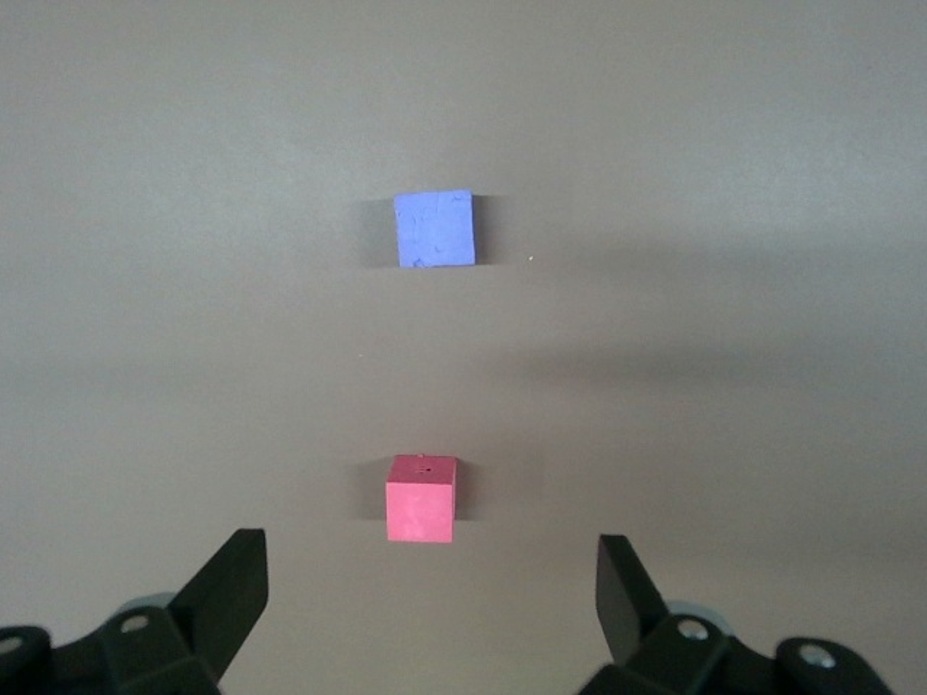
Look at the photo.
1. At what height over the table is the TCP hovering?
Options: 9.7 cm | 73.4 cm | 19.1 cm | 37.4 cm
37.4 cm
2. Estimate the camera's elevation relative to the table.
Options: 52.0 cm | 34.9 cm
52.0 cm
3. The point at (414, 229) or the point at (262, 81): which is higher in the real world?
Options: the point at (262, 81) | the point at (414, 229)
the point at (414, 229)
